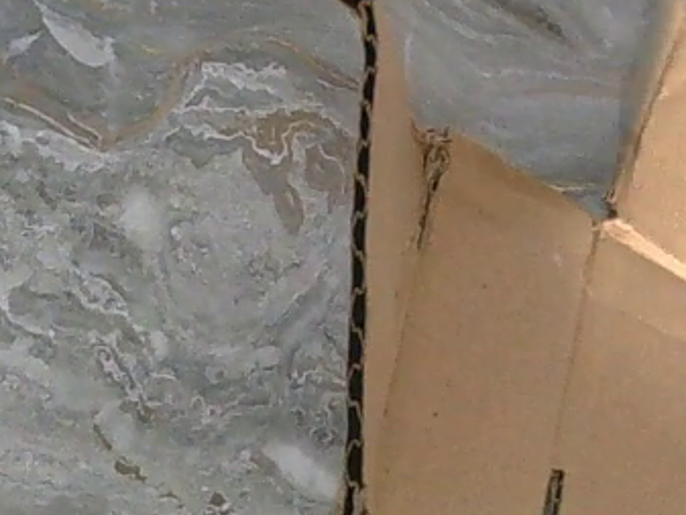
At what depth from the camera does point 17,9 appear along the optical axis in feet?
0.961

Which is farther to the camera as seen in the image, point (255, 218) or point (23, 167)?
point (255, 218)

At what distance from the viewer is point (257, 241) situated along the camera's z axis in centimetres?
30.6

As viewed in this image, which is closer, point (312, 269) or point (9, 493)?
point (9, 493)

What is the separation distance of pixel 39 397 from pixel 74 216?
0.214 feet

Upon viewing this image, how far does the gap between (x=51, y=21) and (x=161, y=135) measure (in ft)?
0.188

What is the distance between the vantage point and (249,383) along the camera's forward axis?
29.5 cm

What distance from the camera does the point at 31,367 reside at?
0.890 ft

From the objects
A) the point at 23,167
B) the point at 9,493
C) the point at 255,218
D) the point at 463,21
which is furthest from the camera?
the point at 463,21

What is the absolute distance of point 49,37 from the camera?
11.61 inches

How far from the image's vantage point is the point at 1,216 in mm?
277

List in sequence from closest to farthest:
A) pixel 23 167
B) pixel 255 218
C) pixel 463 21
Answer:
pixel 23 167 < pixel 255 218 < pixel 463 21

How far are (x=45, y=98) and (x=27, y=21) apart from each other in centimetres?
3.0

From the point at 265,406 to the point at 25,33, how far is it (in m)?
0.162

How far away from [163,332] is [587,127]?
210 mm

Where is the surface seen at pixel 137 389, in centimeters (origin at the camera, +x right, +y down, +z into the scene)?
(-7.3, 4.7, 28.1)

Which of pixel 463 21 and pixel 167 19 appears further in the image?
pixel 463 21

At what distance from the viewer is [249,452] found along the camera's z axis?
29.0 centimetres

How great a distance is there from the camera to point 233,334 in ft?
0.972

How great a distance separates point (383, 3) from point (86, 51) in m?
0.125

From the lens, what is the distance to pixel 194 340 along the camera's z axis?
291 mm

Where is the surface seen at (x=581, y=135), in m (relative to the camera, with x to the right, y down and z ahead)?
(0.107, -0.055, 0.364)

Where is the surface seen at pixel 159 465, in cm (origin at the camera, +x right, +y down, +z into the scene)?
(-6.5, 7.4, 27.9)
